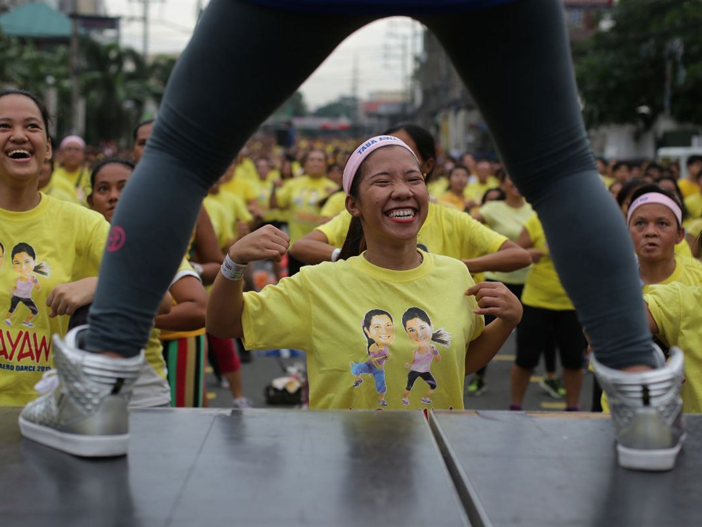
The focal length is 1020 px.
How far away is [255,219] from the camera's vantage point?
33.7ft

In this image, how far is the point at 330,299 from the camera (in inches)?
130

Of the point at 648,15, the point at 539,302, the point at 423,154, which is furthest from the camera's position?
the point at 648,15

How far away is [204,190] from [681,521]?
1.23m

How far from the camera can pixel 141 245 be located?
87.6 inches

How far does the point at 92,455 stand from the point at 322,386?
3.58ft

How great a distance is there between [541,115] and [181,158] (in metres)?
0.80

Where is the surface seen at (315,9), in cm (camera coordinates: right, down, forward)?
(-7, -53, 212)

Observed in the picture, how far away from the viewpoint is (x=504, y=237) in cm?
572

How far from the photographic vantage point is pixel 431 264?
3.48 m

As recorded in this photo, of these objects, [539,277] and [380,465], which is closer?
[380,465]

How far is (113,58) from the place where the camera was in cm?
5400

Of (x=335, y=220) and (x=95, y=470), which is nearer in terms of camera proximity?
(x=95, y=470)

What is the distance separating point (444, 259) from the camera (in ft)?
11.7

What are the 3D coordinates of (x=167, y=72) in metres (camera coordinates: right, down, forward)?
(-11.11, -11.55, 62.03)

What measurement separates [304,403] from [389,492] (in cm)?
539

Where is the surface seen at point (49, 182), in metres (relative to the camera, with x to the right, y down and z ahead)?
(-2.52, -0.68, 8.53)

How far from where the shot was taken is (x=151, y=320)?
2.30 m

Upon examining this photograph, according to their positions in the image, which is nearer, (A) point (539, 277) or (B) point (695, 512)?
(B) point (695, 512)

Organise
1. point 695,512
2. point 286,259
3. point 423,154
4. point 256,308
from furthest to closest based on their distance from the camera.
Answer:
point 286,259, point 423,154, point 256,308, point 695,512

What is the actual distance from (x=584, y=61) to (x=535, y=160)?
124 ft

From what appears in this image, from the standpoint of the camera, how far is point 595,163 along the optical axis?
239 cm

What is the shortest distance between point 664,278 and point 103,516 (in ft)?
11.2
